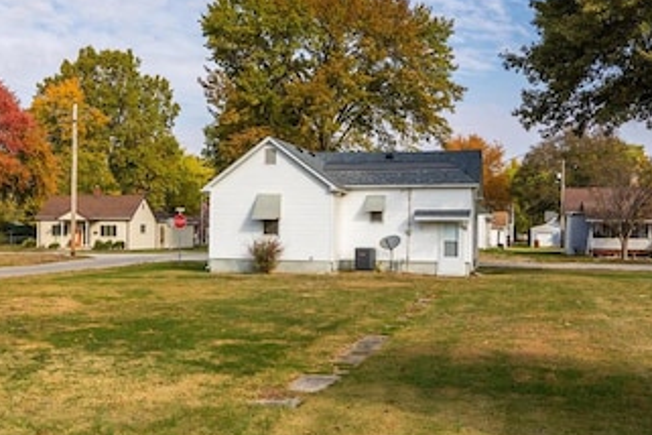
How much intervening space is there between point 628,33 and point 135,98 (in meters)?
49.3

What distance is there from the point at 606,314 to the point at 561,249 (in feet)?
172

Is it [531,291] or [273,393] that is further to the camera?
[531,291]

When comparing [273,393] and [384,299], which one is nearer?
[273,393]

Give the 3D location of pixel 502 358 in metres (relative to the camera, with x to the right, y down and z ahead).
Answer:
(2.30, 1.87, 10.71)

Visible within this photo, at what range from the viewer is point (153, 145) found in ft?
219

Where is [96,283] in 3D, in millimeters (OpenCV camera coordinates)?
(-6846, 1972, 22360)

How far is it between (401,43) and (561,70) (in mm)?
19041

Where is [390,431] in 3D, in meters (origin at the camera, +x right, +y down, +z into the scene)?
(0.53, 1.82, 6.73)

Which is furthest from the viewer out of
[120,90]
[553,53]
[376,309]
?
[120,90]

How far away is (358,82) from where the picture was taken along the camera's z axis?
4496 centimetres

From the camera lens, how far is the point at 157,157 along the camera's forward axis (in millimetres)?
66847

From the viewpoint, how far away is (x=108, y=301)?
17.2 m

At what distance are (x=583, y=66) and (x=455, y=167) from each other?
600 centimetres

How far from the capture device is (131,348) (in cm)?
1072

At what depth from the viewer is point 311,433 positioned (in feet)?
21.7

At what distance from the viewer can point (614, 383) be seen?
9.20m

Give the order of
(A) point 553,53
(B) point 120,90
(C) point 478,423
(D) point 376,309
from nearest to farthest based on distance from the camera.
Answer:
(C) point 478,423 < (D) point 376,309 < (A) point 553,53 < (B) point 120,90

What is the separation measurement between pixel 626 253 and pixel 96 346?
47.4 m

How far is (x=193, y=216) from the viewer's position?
6980cm

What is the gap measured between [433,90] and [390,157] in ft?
48.2

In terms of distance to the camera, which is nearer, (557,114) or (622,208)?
(557,114)

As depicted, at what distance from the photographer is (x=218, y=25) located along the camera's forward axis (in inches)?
1862
